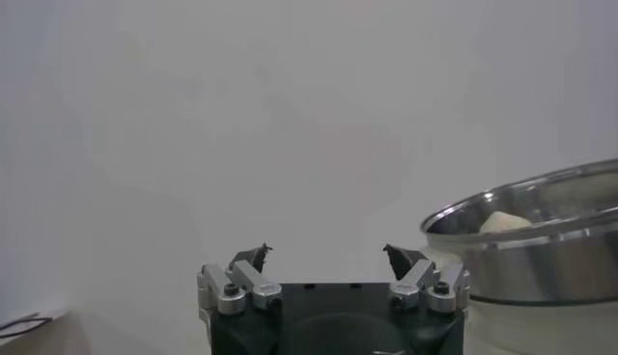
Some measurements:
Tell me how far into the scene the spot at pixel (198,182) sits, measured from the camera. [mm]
648 millimetres from the camera.
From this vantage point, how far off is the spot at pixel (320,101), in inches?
Depth: 26.1 inches.
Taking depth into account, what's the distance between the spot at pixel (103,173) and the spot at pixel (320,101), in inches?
It's about 18.2 inches.
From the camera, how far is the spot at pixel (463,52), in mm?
I'd say 691 millimetres.
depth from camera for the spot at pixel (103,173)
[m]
0.634 metres, roughly.
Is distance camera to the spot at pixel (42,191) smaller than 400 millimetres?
no
